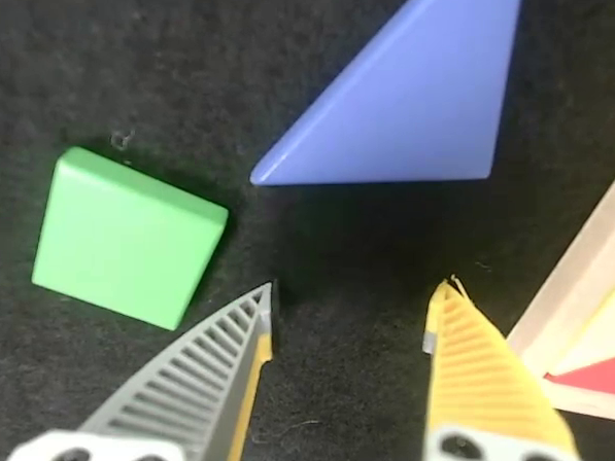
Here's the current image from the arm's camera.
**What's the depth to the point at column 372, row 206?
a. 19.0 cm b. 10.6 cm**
b.

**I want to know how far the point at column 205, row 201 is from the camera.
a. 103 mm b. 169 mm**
a.

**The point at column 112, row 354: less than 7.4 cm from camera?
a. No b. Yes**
a.

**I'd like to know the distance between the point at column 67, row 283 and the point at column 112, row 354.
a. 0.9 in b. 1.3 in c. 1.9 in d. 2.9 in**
b.

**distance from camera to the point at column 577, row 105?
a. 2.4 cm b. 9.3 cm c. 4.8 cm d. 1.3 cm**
b.

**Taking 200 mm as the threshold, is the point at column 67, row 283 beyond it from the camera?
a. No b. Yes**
a.

